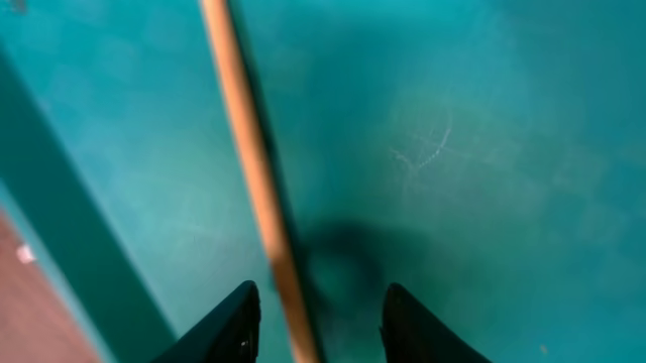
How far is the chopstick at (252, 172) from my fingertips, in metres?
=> roughly 0.042 metres
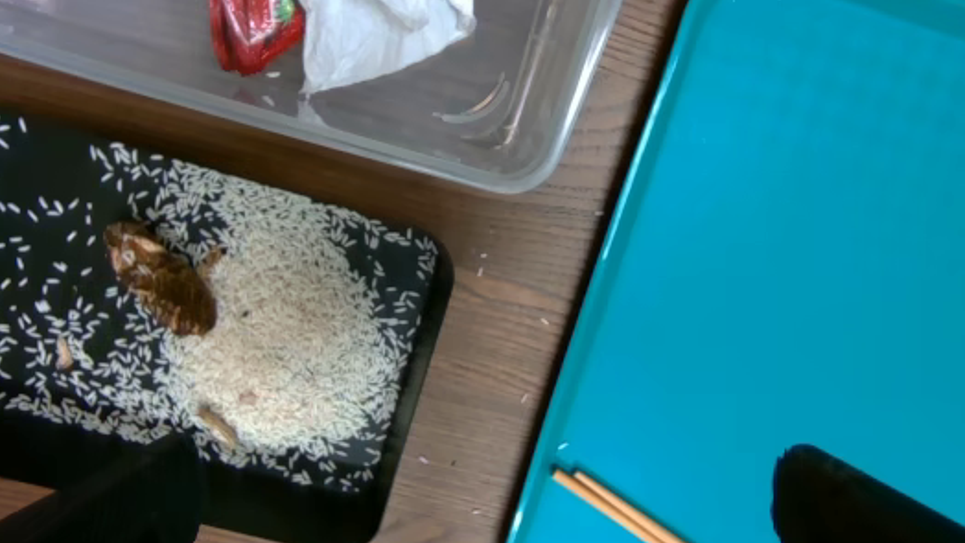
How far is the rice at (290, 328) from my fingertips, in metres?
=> roughly 0.260 metres
